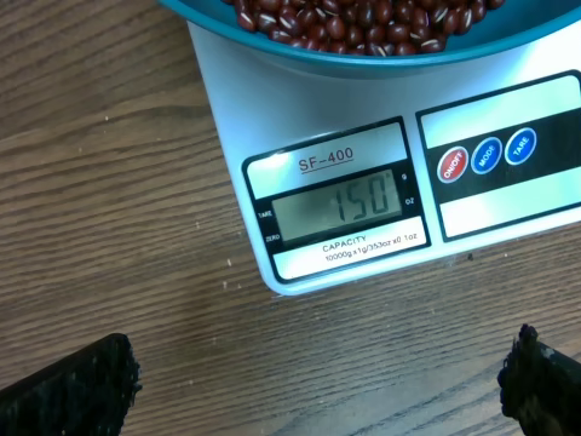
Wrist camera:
The span of the display near (355, 201) from edge to edge is 18 mm.
The depth at the white scale is 162 mm.
The distance of the white scale near (397, 171) from the display near (355, 201) is about 21 mm.
The distance between the lens and the display near (355, 201) is 164 mm.
